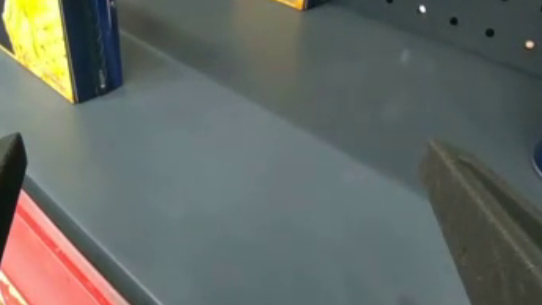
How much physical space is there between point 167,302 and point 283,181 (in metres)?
0.095

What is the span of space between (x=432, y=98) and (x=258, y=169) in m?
0.137

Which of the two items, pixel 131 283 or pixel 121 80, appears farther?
pixel 121 80

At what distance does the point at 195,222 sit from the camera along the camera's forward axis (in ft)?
0.805

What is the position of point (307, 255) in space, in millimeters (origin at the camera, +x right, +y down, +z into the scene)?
(15, 47, 241)

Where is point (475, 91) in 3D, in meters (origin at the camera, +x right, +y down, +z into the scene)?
(0.131, -0.039, 0.362)

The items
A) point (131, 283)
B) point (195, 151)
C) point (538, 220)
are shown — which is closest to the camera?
point (538, 220)

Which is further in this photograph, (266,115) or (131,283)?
(266,115)

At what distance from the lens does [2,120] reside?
284 millimetres

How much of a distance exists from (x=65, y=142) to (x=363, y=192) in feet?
0.541

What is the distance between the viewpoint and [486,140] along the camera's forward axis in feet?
1.059

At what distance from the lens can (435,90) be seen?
359 millimetres

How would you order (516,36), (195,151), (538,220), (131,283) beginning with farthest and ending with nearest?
(516,36), (195,151), (131,283), (538,220)

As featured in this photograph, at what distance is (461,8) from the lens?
39.2cm

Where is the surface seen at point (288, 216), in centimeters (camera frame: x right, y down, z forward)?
(0.7, 3.1, 25.7)

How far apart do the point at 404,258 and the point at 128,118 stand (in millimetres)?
170

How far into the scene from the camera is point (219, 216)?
0.822 ft

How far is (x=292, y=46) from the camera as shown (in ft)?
1.261

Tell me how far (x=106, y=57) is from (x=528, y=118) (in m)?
0.262

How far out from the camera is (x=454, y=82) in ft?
1.207

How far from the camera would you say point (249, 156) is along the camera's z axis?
28.6 centimetres

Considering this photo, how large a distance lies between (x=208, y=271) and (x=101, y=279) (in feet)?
0.153

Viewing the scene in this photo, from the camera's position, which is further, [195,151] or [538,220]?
[195,151]
